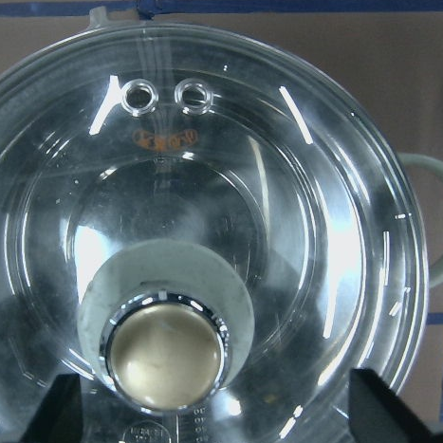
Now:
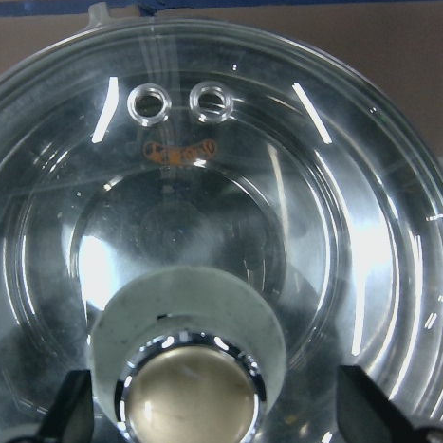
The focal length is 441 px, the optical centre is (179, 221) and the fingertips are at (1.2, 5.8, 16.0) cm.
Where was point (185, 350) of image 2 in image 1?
[163, 307]
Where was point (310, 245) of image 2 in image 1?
[290, 235]
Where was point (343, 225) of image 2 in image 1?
[321, 217]
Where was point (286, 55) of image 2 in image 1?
[264, 57]
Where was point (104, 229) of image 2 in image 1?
[99, 215]
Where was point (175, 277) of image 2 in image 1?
[157, 248]
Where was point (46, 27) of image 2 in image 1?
[50, 27]
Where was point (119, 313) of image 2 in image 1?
[107, 279]
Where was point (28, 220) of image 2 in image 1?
[29, 205]
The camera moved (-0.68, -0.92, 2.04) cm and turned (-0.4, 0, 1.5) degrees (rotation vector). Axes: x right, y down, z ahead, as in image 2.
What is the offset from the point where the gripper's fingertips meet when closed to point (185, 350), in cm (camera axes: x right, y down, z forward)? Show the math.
Same point in image 1: (163, 307)
Lens distortion: small
With the camera's turn undone = (163, 307) rotated by (0.4, 0, -1.5) degrees = (165, 304)
Disparity in y = 304 - 350 = -46 px
Pixels from centre = 304 - 221 = 83 px
Depth = (focal length · move down - pixels from centre · move ahead) / disparity = (441 · (-0.92) - 83 · 2.04) / (-46) = (-405.72 - 169.32) / (-46) = -575.04 / (-46) = 12.5 cm
Right of the camera = (x - centre x) · depth / focal length = (185 - 179) · 12.5 / 441 = 0.2 cm
Down from the camera = (y - centre y) · depth / focal length = (350 - 221) · 12.5 / 441 = 3.7 cm
From the fingertips = (right, down, depth) - fingertips = (0.2, 3.7, 12.5) - (1.2, 5.8, 16.0) = (-1.0, -2.1, -3.5) cm
Is that point where the fingertips would close? no
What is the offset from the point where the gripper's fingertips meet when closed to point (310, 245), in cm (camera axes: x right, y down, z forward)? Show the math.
Same point in image 1: (290, 235)
Lens distortion: small
With the camera's turn undone = (290, 235) rotated by (0.4, 0, -1.5) degrees = (290, 229)
Disparity in x = 290 - 310 = -20 px
Pixels from centre = 290 - 179 = 111 px
Depth = (focal length · move right - pixels from centre · move ahead) / disparity = (441 · (-0.68) - 111 · 2.04) / (-20) = (-299.88 - 226.44) / (-20) = -526.32 / (-20) = 26.3 cm
Right of the camera = (x - centre x) · depth / focal length = (310 - 179) · 26.3 / 441 = 7.8 cm
Down from the camera = (y - centre y) · depth / focal length = (245 - 221) · 26.3 / 441 = 1.4 cm
From the fingertips = (right, down, depth) - fingertips = (7.8, 1.4, 26.3) - (1.2, 5.8, 16.0) = (6.6, -4.4, 10.3) cm
Is that point where the fingertips would close? no
